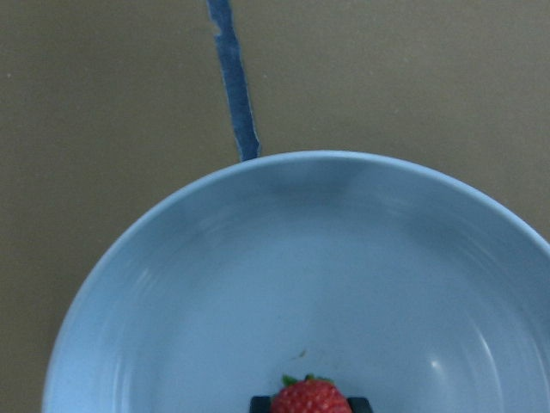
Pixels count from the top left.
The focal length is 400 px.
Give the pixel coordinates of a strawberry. x=310, y=397
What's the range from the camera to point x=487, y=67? 154 mm
